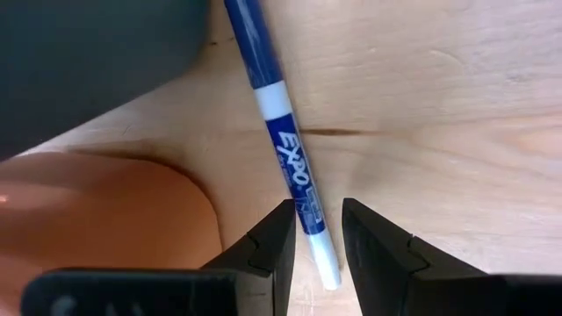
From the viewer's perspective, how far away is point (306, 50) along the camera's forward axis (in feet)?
0.326

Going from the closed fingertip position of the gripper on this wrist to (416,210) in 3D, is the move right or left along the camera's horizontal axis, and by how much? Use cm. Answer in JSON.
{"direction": "right", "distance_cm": 4.1}

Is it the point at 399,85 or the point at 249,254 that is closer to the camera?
the point at 249,254

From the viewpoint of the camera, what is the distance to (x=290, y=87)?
106 mm

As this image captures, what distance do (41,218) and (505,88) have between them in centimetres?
14.7

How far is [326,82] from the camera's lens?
0.102 m

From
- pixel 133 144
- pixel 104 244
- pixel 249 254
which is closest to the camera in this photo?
pixel 249 254

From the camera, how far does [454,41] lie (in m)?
0.085

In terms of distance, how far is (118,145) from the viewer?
0.143 meters

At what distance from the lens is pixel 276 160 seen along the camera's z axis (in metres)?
0.121

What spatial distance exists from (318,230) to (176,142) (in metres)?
0.076

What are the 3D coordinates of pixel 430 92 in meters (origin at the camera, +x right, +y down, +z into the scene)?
(0.048, -0.022, 0.092)

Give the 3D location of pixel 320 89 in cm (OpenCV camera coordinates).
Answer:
(1.3, -2.6, 10.3)

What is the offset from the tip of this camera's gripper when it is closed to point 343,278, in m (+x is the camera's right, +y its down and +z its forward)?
(0.006, 0.013, -0.032)

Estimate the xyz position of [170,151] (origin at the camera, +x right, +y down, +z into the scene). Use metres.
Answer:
(-0.054, -0.004, 0.136)

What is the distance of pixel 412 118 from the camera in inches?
3.81

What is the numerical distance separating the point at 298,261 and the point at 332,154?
0.058m

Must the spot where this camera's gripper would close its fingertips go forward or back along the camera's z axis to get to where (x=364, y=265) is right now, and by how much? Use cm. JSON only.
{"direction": "back", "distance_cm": 4.6}

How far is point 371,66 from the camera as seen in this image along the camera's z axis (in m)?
0.095

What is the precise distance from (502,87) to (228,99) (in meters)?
0.094

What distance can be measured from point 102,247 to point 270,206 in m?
0.067

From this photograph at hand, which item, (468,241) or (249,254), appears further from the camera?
(468,241)

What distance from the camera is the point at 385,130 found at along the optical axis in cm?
10.1

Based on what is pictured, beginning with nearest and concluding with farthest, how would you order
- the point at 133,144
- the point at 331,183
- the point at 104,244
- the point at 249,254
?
the point at 249,254, the point at 104,244, the point at 331,183, the point at 133,144

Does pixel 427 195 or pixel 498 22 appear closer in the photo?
pixel 498 22

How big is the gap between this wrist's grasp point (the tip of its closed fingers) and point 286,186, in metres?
0.019
